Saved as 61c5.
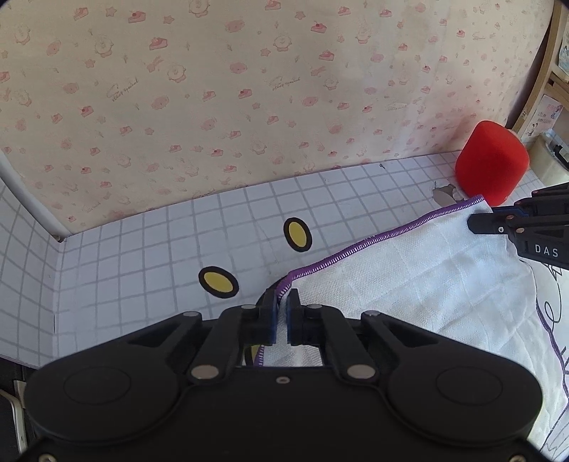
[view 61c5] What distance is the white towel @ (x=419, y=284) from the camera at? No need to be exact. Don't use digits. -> eighteen centimetres
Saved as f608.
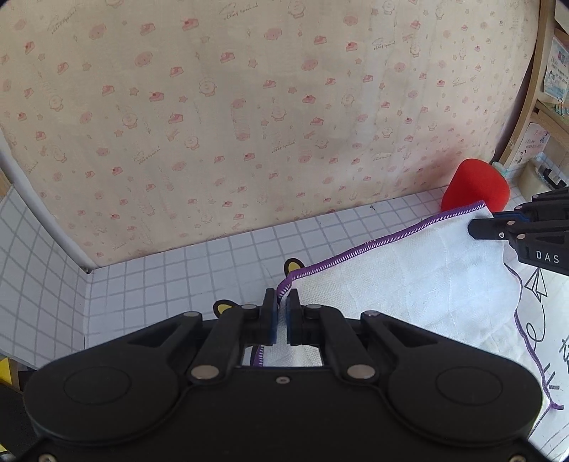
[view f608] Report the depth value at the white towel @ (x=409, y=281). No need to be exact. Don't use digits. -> eighteen centimetres
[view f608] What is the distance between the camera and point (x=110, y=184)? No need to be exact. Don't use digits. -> nineteen centimetres
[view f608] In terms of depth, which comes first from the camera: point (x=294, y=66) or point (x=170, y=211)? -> point (x=294, y=66)
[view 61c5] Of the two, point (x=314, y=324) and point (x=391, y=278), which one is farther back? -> point (x=391, y=278)
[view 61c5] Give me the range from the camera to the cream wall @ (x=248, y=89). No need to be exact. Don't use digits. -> seventeen centimetres
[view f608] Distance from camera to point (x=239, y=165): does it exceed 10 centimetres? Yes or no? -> yes
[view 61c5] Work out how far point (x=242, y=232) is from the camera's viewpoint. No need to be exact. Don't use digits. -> twenty-two centimetres
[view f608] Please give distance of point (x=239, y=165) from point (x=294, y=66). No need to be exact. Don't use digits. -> ten centimetres
